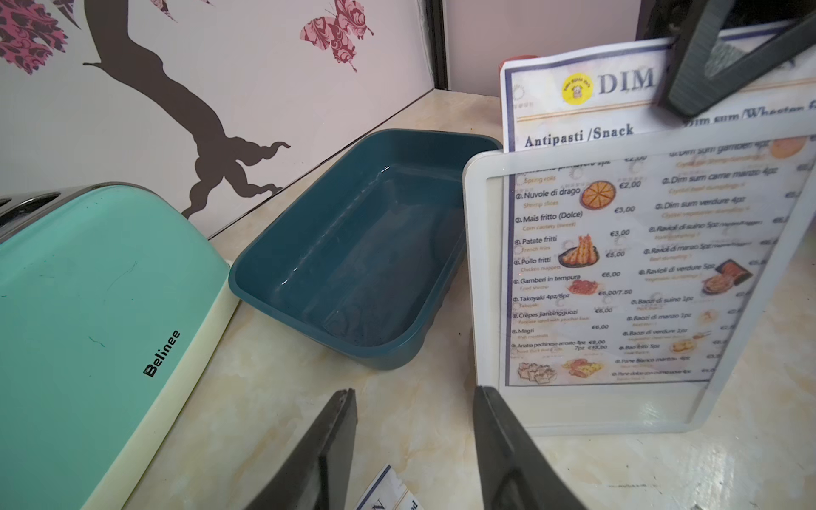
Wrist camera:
**Does the hand's line of travel pass the curled menu at (641,239) at a distance of 50 mm or less? Yes or no?**
No

**what correction lines the end effector up with the white menu holder at (602,408)? horizontal and vertical
In millimetres, please.**
140 mm to the right and 107 mm down

**Please say if the mint toaster at (117,300) is on the left or right of the tool.**
Left

**fingertips to the white menu holder at (602,408), forward component along the gripper's pointing direction only? In millimetres, please.**
Around 73 mm

